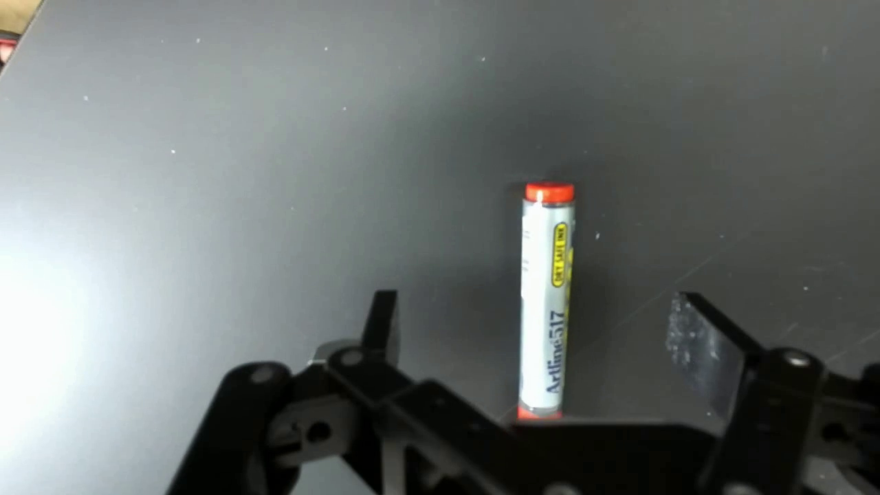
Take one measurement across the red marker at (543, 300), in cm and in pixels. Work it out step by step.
Real size ≈ 1.8 cm
Edge pixels: (520, 299), (569, 302)
Size in the image = √((569 − 520)² + (302 − 299)²) = 49 px
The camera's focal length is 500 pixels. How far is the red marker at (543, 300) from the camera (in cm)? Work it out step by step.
Distance = focal length × real size ÷ size in the image = 500 × 1.8 ÷ 49 = 18.4 cm
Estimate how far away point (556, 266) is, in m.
0.186
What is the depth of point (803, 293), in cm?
20.2
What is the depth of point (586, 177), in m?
0.194
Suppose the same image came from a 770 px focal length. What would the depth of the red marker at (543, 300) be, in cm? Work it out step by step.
Distance = focal length × real size ÷ size in the image = 770 × 1.8 ÷ 49 = 28.3 cm
